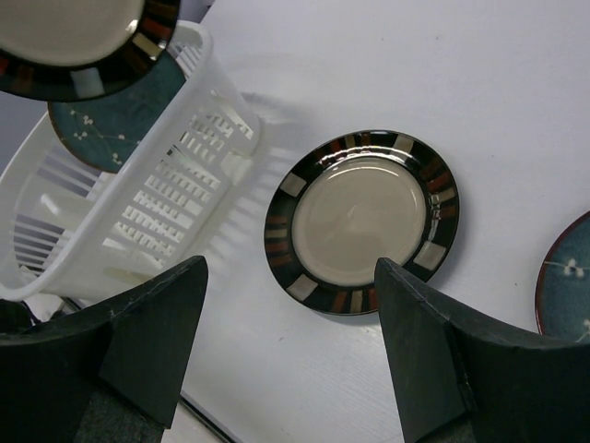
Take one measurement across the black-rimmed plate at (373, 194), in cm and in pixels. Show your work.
Real span ≈ 21.9 cm
Opposite edges: (272, 272), (448, 170)
Apparent span = sqrt((448 - 272)^2 + (272 - 170)^2) = 203 px
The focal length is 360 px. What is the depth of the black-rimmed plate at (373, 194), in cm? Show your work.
Depth = focal length * real span / apparent span = 360 * 21.9 / 203 = 38.8 cm
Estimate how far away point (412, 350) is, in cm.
9.8
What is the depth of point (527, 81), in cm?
39.8
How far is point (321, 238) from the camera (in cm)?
41.6
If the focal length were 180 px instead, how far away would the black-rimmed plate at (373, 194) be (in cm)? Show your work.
Depth = focal length * real span / apparent span = 180 * 21.9 / 203 = 19.4 cm
